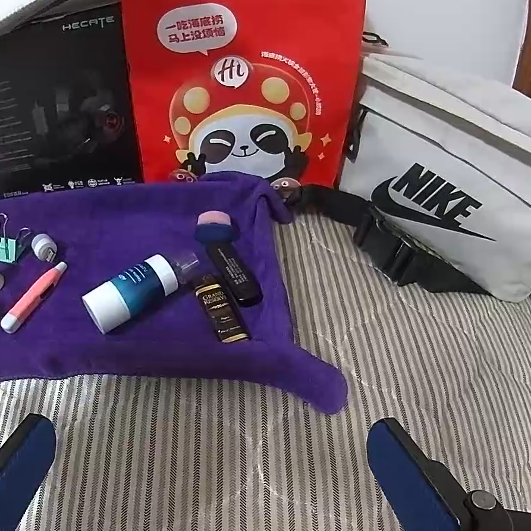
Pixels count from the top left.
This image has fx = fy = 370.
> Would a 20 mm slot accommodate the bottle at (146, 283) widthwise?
Nope.
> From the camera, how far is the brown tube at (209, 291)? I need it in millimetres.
311 mm.
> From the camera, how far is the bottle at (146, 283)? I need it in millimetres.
291 mm.
